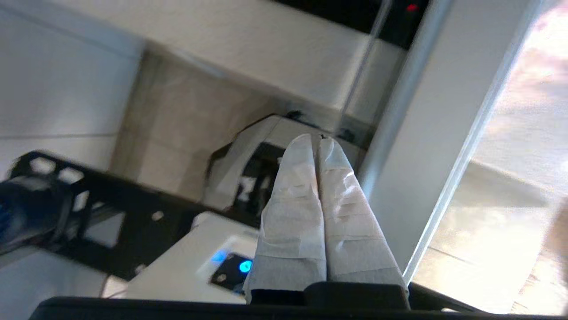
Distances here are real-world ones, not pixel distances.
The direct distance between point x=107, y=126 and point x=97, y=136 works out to 6.3cm.
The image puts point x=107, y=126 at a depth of 130.5cm.
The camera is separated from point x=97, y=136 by 127.1cm.
